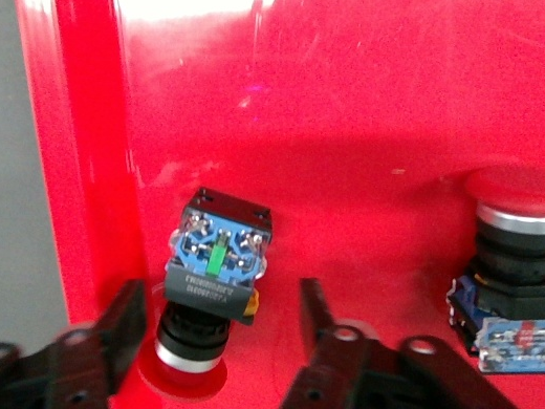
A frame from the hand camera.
<question>What offset, measured in the gripper's frame, separates the fingertips from the red-capped button at pixel (528,191)?</question>
<answer>right by 11 centimeters, up by 5 centimeters, back by 2 centimeters</answer>
<question>Horizontal alignment with the red tray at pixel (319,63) requires moving which way, left or right?</question>
<answer>right</answer>
<question>What vertical jog, in the gripper frame, puts the fingertips in line with the red tray?</question>
<answer>up by 10 centimeters</answer>
